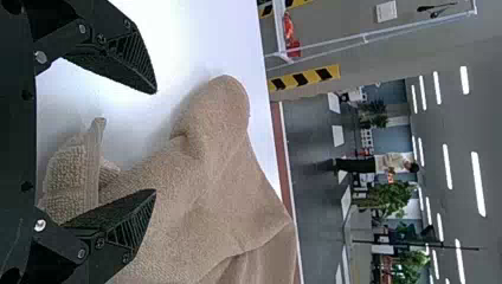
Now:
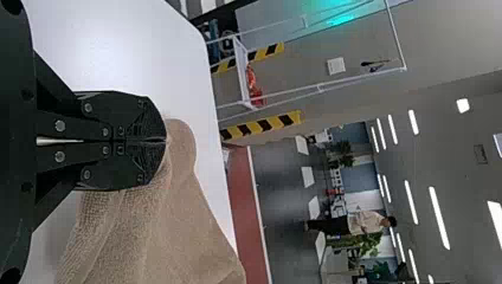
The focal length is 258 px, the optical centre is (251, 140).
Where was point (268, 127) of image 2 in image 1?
[303, 81]
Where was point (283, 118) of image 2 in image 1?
[321, 72]
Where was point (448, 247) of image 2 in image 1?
[483, 215]
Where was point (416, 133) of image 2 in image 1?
[465, 92]
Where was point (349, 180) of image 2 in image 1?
[381, 141]
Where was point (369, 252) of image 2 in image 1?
[395, 213]
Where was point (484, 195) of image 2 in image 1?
out of view
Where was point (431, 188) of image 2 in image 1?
[474, 154]
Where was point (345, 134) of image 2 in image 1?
[380, 93]
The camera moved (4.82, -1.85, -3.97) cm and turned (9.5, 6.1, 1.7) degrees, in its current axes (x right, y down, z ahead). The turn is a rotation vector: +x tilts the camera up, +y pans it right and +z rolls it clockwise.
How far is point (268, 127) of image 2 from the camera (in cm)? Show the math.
Same point in image 1: (303, 81)
Lens distortion: small
Corrected for the turn = (303, 81) rotated by (-9.5, -6.1, -1.7) degrees = (273, 124)
Shift in x = 273 - 268 = 5 px, too small to triangulate
Depth ≈ 220.3 cm
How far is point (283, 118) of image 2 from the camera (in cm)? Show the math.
Same point in image 1: (321, 72)
Lens distortion: small
Corrected for the turn = (321, 72) rotated by (-9.5, -6.1, -1.7) degrees = (289, 116)
Shift in x = 289 - 283 = 6 px, too small to triangulate
Depth ≈ 214.2 cm
